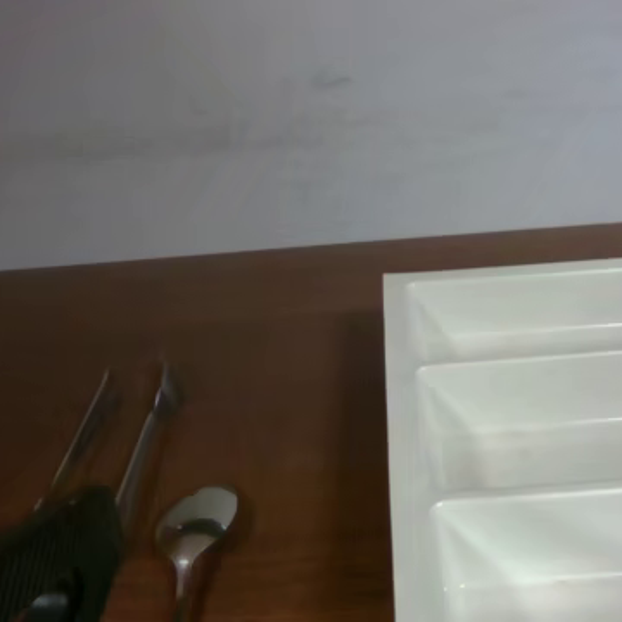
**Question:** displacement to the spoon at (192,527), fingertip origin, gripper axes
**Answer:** The spoon at (192,527) is 10.6 cm to the left, 16.4 cm down and 14.7 cm forward.

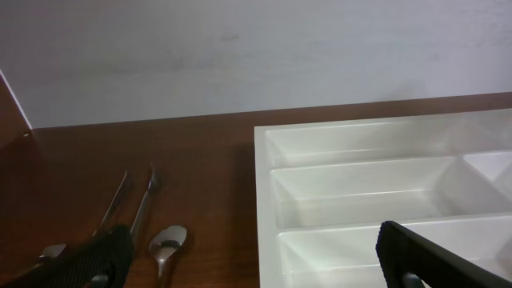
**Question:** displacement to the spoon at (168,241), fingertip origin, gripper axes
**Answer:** The spoon at (168,241) is 10.4 cm to the left, 16.4 cm down and 15.3 cm forward.

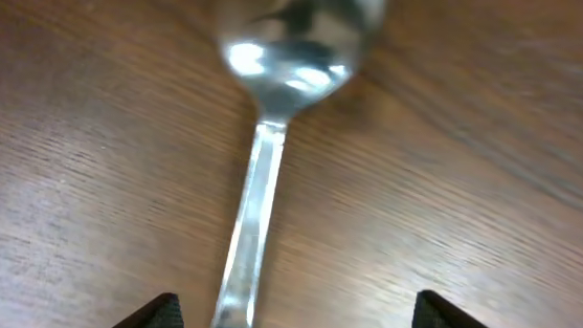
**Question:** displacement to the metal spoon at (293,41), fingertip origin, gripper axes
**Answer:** The metal spoon at (293,41) is 0.1 cm to the left, 6.8 cm up and 2.7 cm forward.

